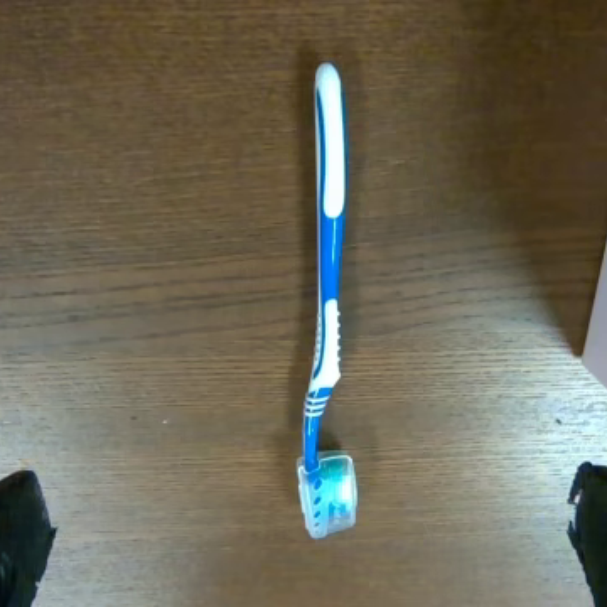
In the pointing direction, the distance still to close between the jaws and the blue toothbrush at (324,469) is 11 centimeters.
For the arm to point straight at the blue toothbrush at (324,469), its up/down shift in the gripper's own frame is 9 centimeters down.
